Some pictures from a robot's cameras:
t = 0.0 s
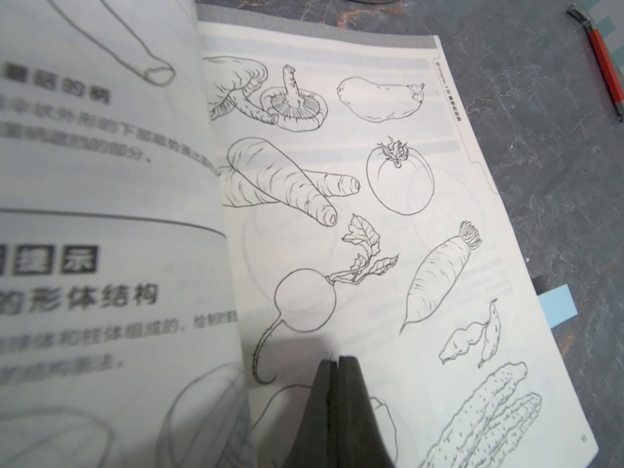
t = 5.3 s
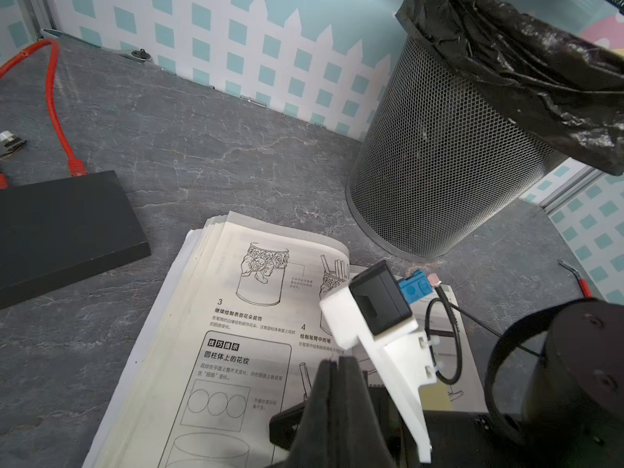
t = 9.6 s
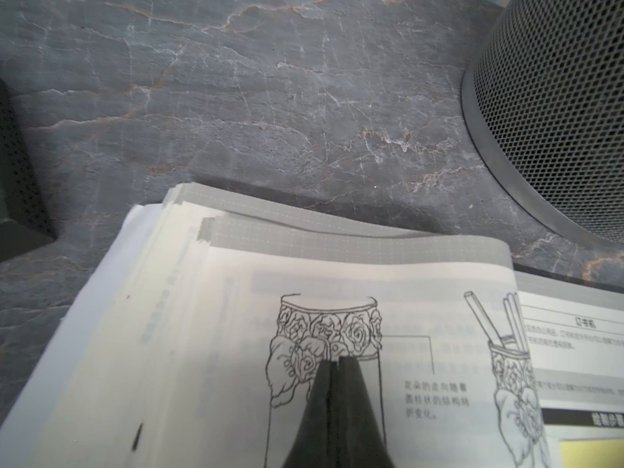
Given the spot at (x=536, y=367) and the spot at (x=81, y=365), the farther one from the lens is the spot at (x=536, y=367).
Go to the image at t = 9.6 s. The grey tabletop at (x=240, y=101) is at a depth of 180 millimeters.
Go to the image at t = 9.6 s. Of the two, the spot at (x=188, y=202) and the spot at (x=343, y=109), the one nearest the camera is the spot at (x=188, y=202).
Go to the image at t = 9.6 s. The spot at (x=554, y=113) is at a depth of 148 millimeters.
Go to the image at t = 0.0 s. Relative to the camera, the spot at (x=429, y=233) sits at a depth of 138 millimeters.
